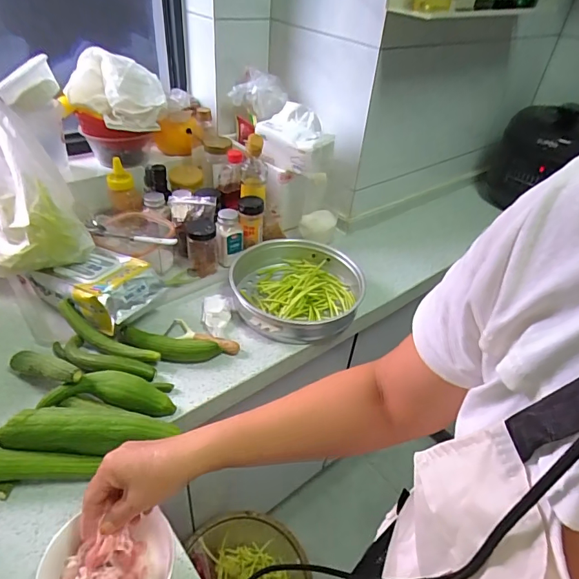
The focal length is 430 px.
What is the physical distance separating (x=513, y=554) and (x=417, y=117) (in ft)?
3.33

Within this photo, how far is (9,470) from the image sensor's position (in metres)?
0.52

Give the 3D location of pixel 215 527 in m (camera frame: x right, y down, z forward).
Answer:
(-0.168, 0.539, 0.976)

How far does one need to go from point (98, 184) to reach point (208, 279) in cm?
36.0

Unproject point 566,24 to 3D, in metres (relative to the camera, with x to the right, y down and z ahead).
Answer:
(0.756, -0.724, 1.172)

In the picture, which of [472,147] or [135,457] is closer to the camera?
[135,457]

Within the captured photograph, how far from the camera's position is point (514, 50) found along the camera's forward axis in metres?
1.09

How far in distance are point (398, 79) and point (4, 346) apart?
900mm

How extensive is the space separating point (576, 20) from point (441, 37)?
0.57 metres

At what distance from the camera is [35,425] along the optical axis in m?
0.53

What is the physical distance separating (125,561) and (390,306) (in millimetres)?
649

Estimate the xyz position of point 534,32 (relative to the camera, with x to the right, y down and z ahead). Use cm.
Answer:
(62.5, -65.4, 109.5)

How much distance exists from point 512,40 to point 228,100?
2.370ft

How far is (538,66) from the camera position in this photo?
1187 mm

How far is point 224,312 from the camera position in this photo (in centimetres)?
79.7

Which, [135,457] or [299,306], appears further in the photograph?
[299,306]

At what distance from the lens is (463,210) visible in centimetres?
138.2

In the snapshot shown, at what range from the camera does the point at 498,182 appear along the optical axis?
122.0cm

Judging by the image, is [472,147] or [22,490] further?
[472,147]

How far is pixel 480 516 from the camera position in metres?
0.24

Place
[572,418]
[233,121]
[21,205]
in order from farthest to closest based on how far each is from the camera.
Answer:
[233,121] > [21,205] > [572,418]

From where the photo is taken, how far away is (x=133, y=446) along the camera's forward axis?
42.4cm

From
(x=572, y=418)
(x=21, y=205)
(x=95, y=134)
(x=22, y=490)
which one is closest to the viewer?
(x=572, y=418)
